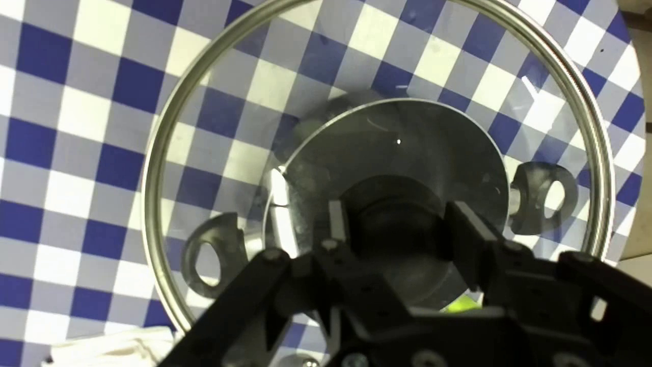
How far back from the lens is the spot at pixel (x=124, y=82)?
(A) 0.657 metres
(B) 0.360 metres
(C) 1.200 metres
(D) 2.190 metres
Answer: B
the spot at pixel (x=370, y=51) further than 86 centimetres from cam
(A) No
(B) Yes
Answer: A
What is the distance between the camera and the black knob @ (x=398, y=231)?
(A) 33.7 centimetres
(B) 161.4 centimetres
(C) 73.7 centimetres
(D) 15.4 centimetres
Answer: D
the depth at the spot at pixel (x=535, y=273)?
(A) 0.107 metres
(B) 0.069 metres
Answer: A
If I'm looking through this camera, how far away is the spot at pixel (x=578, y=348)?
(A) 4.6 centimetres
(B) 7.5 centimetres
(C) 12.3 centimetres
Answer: B
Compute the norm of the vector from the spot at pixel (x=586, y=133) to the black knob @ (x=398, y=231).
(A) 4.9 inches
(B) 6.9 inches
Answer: A
